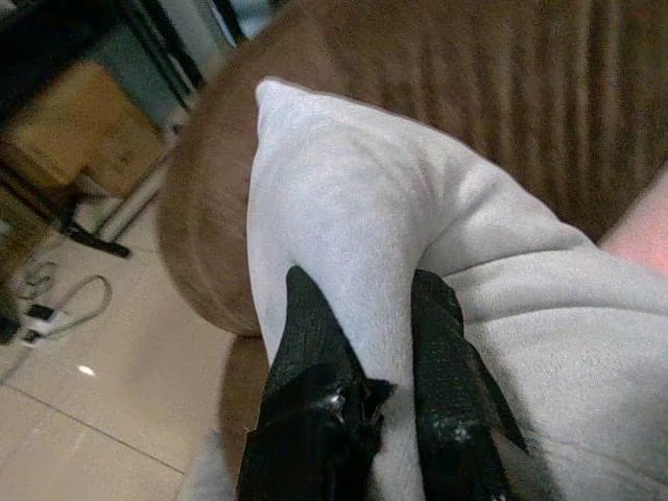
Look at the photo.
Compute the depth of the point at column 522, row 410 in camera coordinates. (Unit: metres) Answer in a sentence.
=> From where the picture was taken, the point at column 522, row 410 is about 0.085m away.
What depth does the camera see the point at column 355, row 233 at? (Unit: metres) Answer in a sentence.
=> The point at column 355, row 233 has a depth from the camera of 0.067m.
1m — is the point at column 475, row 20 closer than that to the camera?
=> Yep.
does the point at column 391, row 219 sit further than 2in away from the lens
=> Yep.
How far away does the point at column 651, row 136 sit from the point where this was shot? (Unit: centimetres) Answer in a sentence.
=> Looking through the camera, the point at column 651, row 136 is about 44.4cm away.
